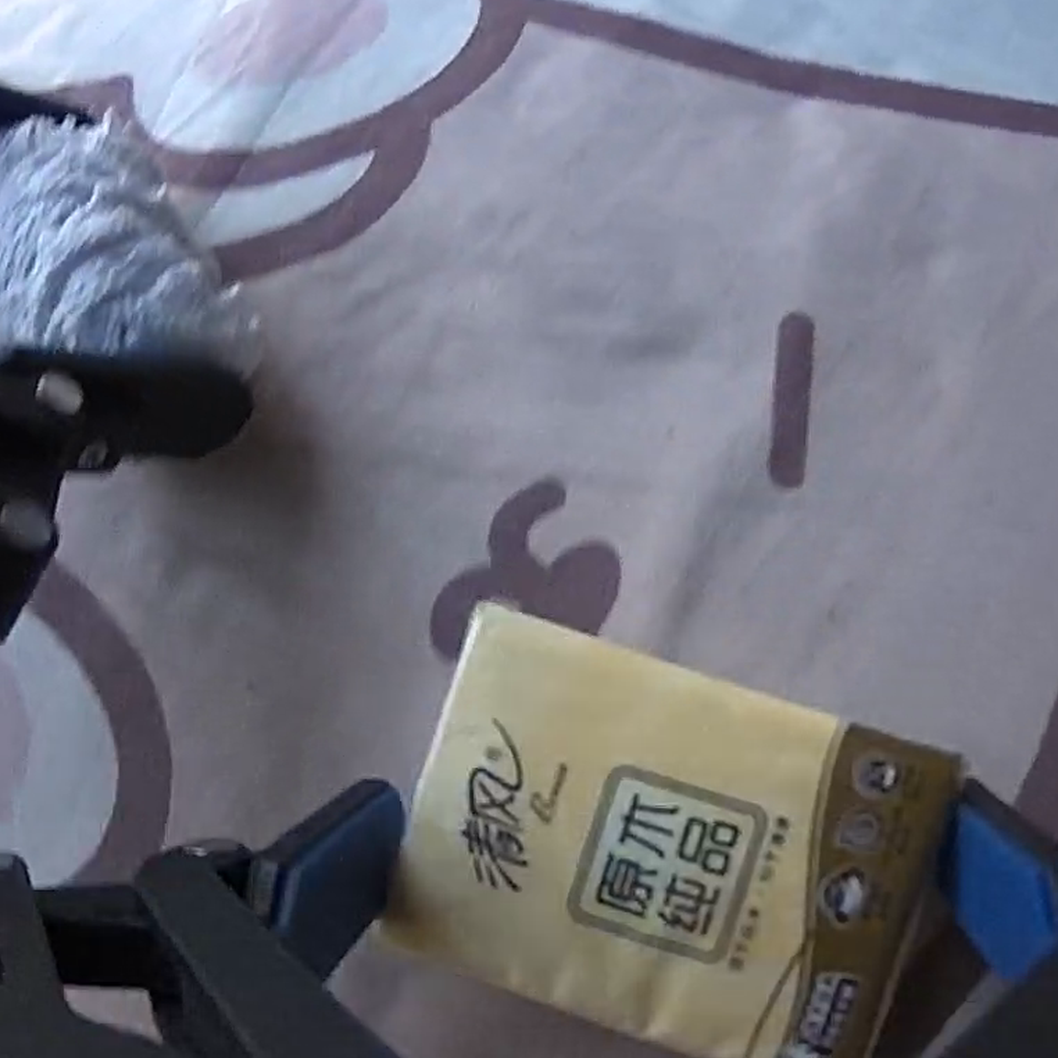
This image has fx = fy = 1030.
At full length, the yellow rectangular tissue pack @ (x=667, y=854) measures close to six centimetres.
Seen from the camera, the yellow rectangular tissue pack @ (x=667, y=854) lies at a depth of twelve centimetres.
